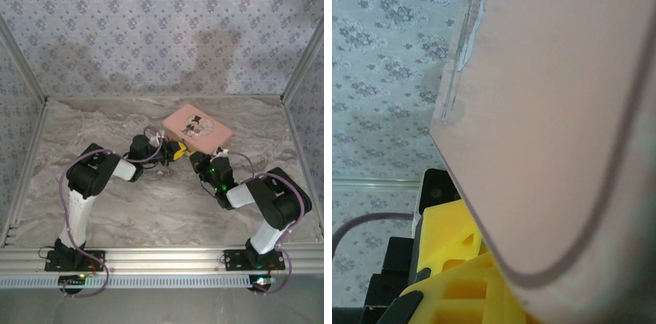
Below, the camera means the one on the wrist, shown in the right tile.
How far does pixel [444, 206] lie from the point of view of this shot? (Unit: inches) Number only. 5.3
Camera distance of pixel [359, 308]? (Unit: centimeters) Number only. 20.8
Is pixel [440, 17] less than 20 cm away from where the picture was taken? Nope
